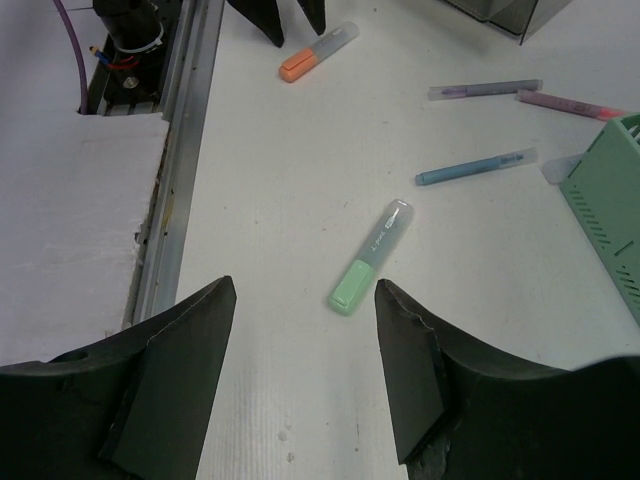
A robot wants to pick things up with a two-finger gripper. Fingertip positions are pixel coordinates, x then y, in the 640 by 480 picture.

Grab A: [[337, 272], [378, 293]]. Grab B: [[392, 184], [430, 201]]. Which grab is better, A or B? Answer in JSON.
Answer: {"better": "A", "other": "misses"}

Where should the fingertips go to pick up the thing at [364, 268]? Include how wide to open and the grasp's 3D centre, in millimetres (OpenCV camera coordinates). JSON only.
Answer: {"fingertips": [[340, 259], [388, 282]], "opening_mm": 47, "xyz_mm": [38, 21, 339]}

